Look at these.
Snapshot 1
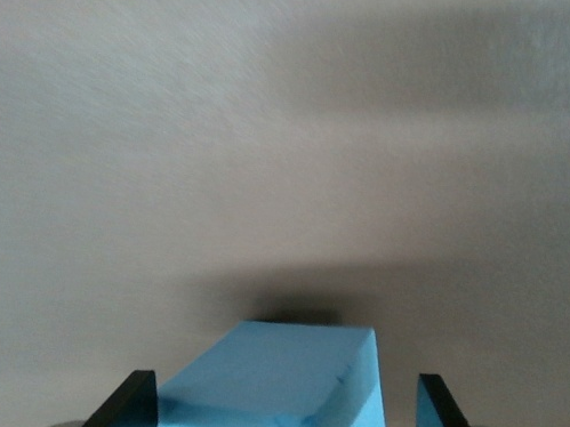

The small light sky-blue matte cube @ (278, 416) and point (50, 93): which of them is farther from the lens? As for the small light sky-blue matte cube @ (278, 416) and point (50, 93), the farther away is point (50, 93).
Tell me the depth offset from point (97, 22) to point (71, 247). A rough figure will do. Measured from the camera, point (71, 247) sits behind point (97, 22) by 1 inch.
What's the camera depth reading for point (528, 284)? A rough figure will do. The z-distance from the camera to point (528, 284) is 6 inches.
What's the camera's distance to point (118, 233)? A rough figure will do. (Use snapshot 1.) Along the camera's viewing axis, point (118, 233) is 7 inches out.
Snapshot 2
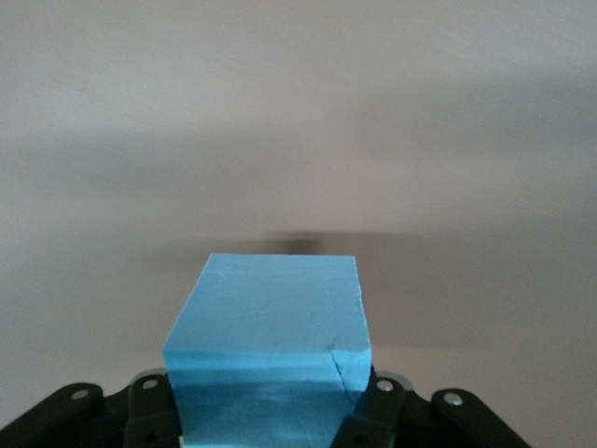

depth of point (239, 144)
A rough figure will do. The camera sees point (239, 144) at a depth of 7 inches.
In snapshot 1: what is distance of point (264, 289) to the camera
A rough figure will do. Point (264, 289) has a depth from the camera of 7 inches.
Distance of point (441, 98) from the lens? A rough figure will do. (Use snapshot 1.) Seen from the camera, point (441, 98) lies at a depth of 6 inches.
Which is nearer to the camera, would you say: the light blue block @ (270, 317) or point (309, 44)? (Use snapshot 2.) Between point (309, 44) and the light blue block @ (270, 317), the nearer to the camera turns out to be the light blue block @ (270, 317).
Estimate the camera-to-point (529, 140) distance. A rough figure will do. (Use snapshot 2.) The distance from the camera to point (529, 140) is 6 inches.
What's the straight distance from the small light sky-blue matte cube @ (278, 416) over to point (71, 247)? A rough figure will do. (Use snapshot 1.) Going straight from the small light sky-blue matte cube @ (278, 416) to point (71, 247) covers 5 inches.
